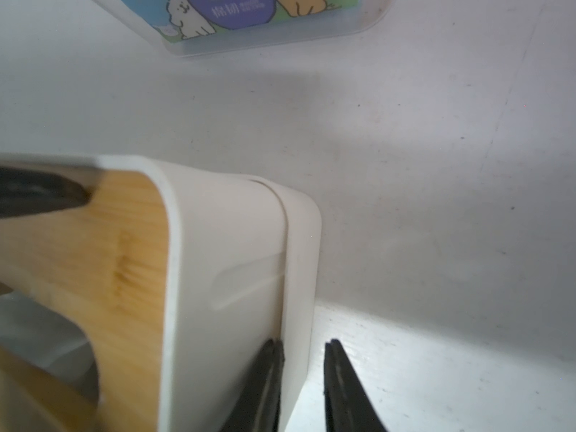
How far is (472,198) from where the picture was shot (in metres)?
0.120

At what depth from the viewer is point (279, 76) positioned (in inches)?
6.07

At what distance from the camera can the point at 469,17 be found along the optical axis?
0.120 metres

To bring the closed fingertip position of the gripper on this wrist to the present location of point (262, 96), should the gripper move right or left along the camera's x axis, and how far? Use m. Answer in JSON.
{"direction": "left", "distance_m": 0.021}

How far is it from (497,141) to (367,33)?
89 millimetres

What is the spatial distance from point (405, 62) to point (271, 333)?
0.145 metres

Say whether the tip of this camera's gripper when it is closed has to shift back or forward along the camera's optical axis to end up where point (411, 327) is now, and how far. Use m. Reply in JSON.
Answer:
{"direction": "forward", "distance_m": 0.035}

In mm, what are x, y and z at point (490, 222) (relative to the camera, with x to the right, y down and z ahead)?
(102, 3, 118)

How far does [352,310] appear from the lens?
0.461ft

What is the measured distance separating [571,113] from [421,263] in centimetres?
9.4

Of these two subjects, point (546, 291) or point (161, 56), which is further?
point (161, 56)

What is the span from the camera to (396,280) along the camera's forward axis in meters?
0.132

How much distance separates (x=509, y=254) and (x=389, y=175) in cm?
6.8

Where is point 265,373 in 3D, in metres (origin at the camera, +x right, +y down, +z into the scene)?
(-0.007, 0.046, 0.077)

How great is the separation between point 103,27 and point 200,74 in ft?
0.355

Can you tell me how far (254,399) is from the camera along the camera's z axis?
0.225 feet

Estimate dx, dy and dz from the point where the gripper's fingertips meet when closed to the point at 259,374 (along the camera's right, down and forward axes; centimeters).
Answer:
(-1.4, -0.4, -1.9)

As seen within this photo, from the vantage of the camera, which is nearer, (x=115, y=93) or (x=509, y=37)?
(x=509, y=37)

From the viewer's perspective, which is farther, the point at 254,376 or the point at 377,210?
the point at 377,210

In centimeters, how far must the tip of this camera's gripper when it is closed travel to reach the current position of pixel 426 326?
7.7

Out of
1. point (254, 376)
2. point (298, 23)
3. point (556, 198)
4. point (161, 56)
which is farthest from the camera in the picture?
point (161, 56)

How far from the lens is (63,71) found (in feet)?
0.731

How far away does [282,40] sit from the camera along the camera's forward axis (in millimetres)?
154

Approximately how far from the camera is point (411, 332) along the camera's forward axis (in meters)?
0.130

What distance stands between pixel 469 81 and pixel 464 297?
104 mm

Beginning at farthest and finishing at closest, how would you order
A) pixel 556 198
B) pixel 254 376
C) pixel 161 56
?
1. pixel 161 56
2. pixel 556 198
3. pixel 254 376

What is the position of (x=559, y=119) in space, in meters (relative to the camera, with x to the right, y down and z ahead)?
(0.129, -0.043, 0.108)
